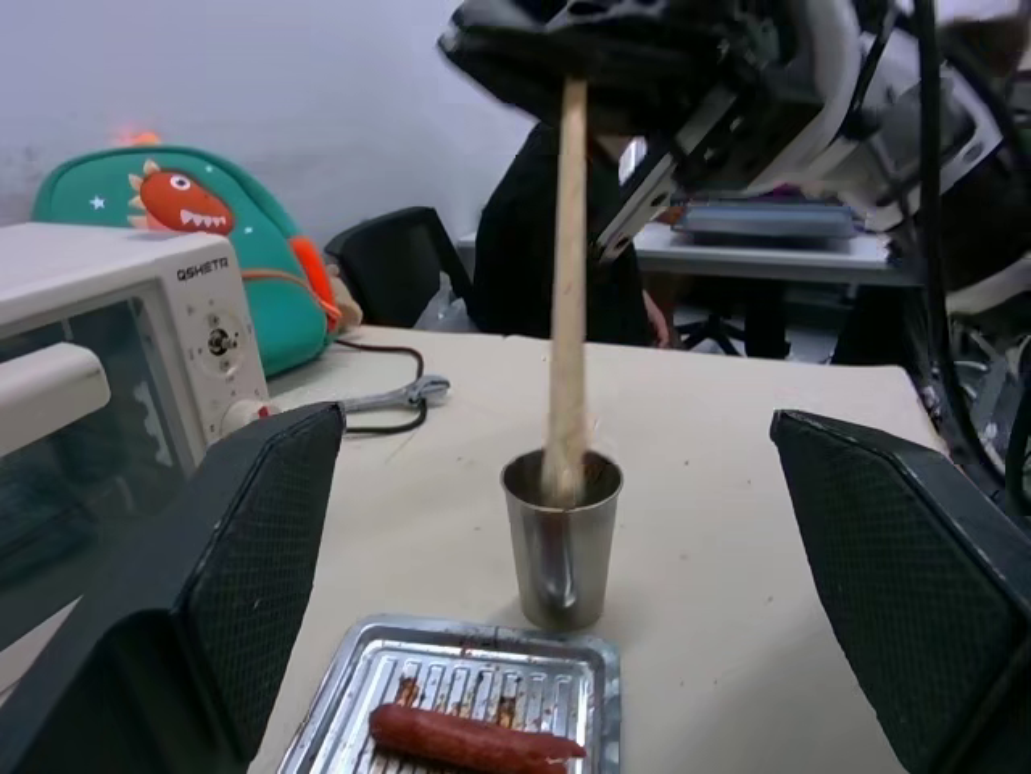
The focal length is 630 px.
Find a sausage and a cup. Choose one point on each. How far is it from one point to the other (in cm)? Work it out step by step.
Sausage: at (476, 742), depth ≈ 25.5 cm
Cup: at (561, 531), depth ≈ 30.3 cm
Difference in the image plane ≈ 8.5 cm
Depth difference = 30.3 - 25.5 = 4.8 cm
Straight-line distance = √(difference in the image plane² + depth difference²) = √(8.5² + 4.8²) = 9.8 cm
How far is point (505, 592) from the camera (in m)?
0.363
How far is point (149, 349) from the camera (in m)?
0.323
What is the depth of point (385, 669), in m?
0.309
